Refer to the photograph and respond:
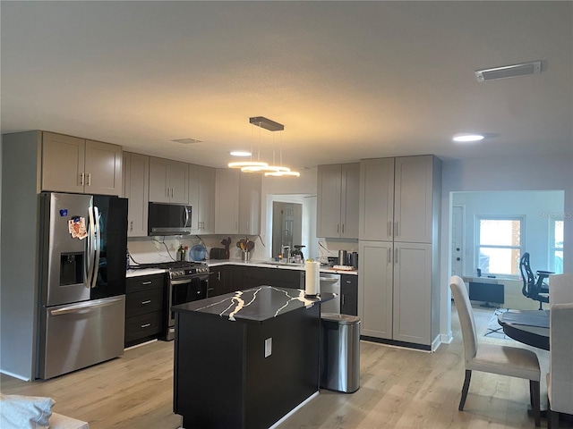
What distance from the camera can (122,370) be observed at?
426cm

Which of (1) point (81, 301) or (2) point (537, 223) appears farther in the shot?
(2) point (537, 223)

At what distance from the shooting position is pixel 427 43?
6.13ft

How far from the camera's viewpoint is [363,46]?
6.26ft

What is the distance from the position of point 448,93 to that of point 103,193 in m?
3.54

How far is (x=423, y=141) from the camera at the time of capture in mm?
4152

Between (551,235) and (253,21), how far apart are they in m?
7.67

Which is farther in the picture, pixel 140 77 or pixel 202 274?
pixel 202 274

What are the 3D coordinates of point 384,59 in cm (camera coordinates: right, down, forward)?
(48, -76, 206)

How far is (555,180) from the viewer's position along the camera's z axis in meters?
4.85

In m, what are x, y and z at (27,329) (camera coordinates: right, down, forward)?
(-2.42, 1.07, 3.95)

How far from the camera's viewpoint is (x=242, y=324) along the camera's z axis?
2.85 m

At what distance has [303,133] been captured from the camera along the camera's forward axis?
3.84 metres

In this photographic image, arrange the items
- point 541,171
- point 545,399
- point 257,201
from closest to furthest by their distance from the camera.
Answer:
point 545,399 → point 541,171 → point 257,201

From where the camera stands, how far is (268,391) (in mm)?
3088

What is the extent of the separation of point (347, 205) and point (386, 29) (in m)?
4.20

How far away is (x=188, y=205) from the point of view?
6.09m

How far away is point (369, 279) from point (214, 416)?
2.92m

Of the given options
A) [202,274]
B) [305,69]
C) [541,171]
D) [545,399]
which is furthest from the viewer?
[202,274]

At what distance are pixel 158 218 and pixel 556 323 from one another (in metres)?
4.49

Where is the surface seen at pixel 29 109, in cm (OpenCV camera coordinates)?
(-190, -78, 312)

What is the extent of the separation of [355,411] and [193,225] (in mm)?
3720

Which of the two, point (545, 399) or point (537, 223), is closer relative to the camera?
point (545, 399)
